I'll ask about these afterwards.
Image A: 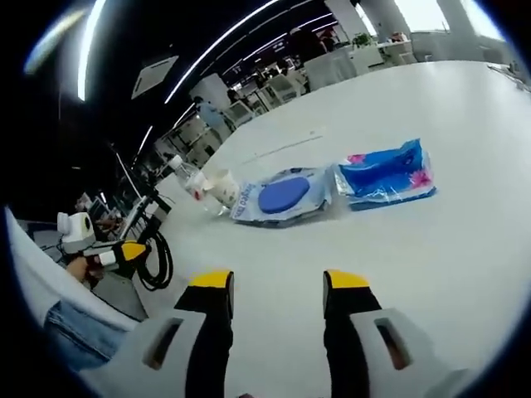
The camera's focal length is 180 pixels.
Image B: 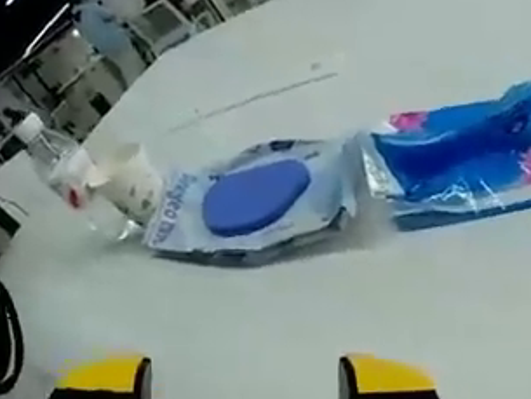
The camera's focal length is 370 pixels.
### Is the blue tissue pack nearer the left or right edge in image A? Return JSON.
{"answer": "right"}

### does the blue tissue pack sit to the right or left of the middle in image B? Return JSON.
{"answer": "right"}

